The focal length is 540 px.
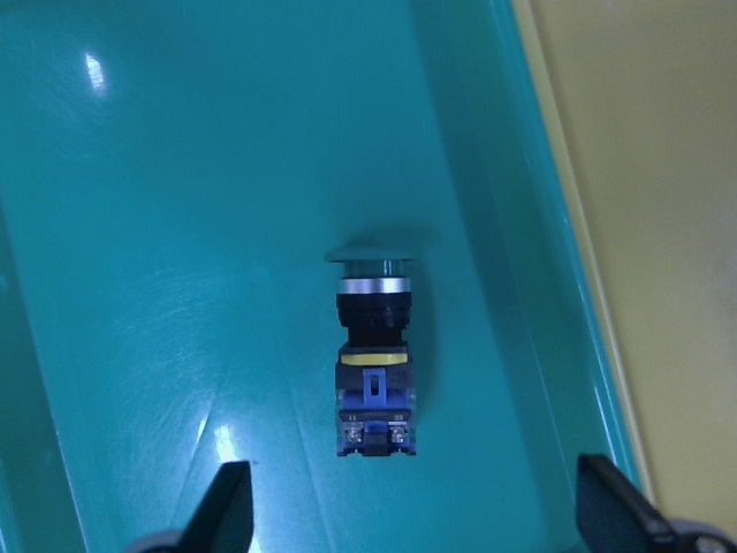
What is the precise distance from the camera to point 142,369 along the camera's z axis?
23.5 cm

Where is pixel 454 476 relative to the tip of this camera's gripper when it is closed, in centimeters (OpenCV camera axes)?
(2.4, 2.9, 7.1)

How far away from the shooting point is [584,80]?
237 mm

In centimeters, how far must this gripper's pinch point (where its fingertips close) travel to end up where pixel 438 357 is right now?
7.7

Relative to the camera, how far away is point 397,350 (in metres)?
0.195

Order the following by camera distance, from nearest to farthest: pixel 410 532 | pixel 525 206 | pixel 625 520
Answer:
pixel 625 520 → pixel 525 206 → pixel 410 532

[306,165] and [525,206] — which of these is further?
[306,165]

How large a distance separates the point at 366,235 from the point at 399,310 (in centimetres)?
4.5

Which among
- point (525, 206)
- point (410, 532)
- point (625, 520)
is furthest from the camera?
point (410, 532)

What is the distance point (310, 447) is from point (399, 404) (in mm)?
59

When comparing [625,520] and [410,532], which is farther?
[410,532]

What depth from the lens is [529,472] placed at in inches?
9.03

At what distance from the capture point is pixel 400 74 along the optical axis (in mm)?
233

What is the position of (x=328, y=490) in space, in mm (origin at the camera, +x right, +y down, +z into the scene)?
(-18, 93, 233)

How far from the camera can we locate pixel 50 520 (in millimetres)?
224

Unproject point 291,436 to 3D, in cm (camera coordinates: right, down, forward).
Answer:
(-3.4, 7.0, 23.4)

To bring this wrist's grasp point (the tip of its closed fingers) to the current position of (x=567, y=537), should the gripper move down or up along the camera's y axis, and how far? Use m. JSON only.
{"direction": "down", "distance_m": 0.052}

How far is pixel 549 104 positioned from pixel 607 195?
0.156ft

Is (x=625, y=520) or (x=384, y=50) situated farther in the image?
(x=384, y=50)

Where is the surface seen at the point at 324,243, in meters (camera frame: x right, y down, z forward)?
(-0.020, -0.014, 0.234)

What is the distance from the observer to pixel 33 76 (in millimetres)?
237

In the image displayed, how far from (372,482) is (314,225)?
0.115 metres

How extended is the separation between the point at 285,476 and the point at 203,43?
0.637 ft

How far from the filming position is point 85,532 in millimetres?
234

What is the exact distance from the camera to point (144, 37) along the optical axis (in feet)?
0.779

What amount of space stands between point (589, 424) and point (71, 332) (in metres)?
0.220

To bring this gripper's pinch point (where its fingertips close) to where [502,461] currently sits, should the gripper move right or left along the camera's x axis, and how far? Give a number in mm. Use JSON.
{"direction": "right", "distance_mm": 45}
